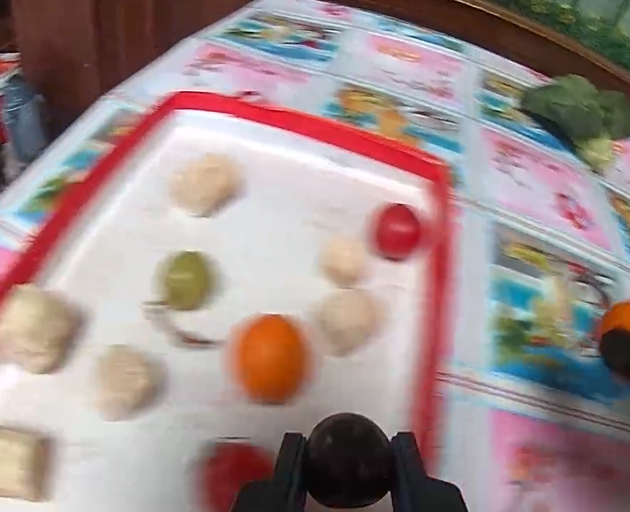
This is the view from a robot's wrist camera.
[INFO] more remote of the small dark round fruit at (x=349, y=458) and the red-rimmed white tray at (x=427, y=299): the red-rimmed white tray
[INFO] farther item, the green fruit at (x=187, y=279) vs the surface at (x=280, y=4): the surface at (x=280, y=4)
[INFO] the surface at (x=580, y=481) depth value: 6.7 inches
[INFO] depth reading for the surface at (x=405, y=93): 16.1 inches
[INFO] farther from camera (the surface at (x=629, y=292) vs the surface at (x=72, y=440)): the surface at (x=629, y=292)
[INFO] the surface at (x=52, y=85) depth from viewpoint: 50.6 inches
[INFO] depth of the surface at (x=540, y=319): 9.4 inches
